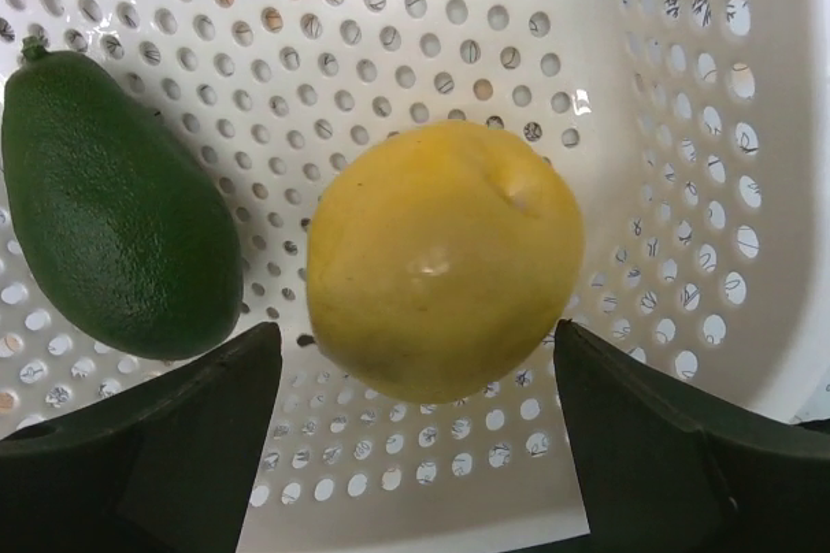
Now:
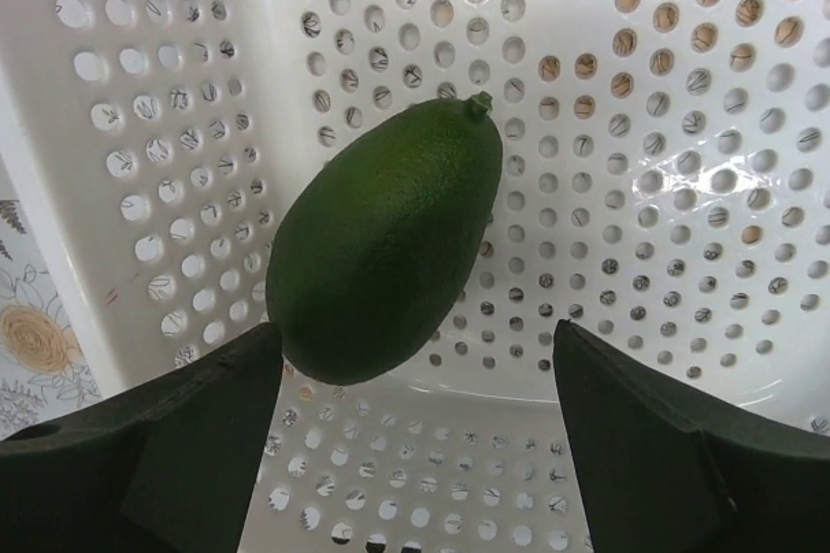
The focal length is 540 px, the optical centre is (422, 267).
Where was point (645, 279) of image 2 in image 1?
hidden
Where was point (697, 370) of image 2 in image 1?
hidden
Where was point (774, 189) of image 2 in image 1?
[479, 36]
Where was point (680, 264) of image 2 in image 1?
hidden
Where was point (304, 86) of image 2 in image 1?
hidden
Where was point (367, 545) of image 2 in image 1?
hidden
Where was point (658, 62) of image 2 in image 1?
out of view
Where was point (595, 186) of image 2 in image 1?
[319, 94]
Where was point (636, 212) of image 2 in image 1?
[369, 106]
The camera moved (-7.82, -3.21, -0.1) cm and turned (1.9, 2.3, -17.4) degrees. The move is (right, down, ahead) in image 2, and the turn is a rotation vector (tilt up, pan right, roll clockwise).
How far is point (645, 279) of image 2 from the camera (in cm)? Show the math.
In image 1: hidden, so can't triangulate
Estimated depth ≈ 18.7 cm
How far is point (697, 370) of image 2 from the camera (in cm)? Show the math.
In image 1: hidden, so can't triangulate
Estimated depth ≈ 19.4 cm
